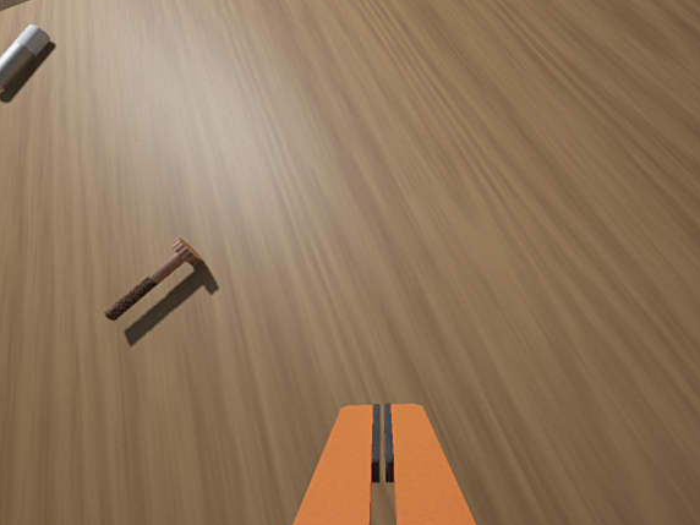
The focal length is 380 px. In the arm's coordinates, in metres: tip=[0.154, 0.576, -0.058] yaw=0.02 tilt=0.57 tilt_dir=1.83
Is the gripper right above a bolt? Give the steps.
Bolt: at (154, 278)
Spot straight below the gripper: (396, 415)
Gap right in the image ~ -0.087 m
Gap up in the image ~ 0.049 m
Image right, in the arm's axes = (cos(yaw), sin(yaw)) = (cos(0.02), sin(0.02)) = (1.000, 0.020)
Image up, in the arm's axes = (-sin(yaw), cos(yaw)) = (-0.020, 1.000)
Move = gap right * image right + gap up * image up = -0.087 * (1.000, 0.020) + 0.049 * (-0.020, 1.000) = (-0.088, 0.047) m
Target = tip + move = (0.154, 0.576) + (-0.088, 0.047) = (0.066, 0.623) m
Length of the move = sqrt((-0.088)**2 + 0.047**2) = 0.100 m
Lined up (within 0.02 m)? 0.100 >= 0.02, so no
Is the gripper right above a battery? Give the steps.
Battery: at (20, 55)
Spot straight below the gripper: (396, 415)
Gap right in the image ~ -0.210 m
Gap up in the image ~ 0.195 m
Image right, in the arm's axes = (cos(yaw), sin(yaw)) = (cos(0.02), sin(0.02)) = (1.000, 0.020)
Image up, in the arm's axes = (-sin(yaw), cos(yaw)) = (-0.020, 1.000)
Move = gap right * image right + gap up * image up = -0.210 * (1.000, 0.020) + 0.195 * (-0.020, 1.000) = (-0.214, 0.191) m
Target = tip + move = (0.154, 0.576) + (-0.214, 0.191) = (-0.060, 0.767) m
Length of the move = sqrt((-0.214)**2 + 0.191**2) = 0.287 m
Lined up (within 0.02 m)? 0.287 >= 0.02, so no
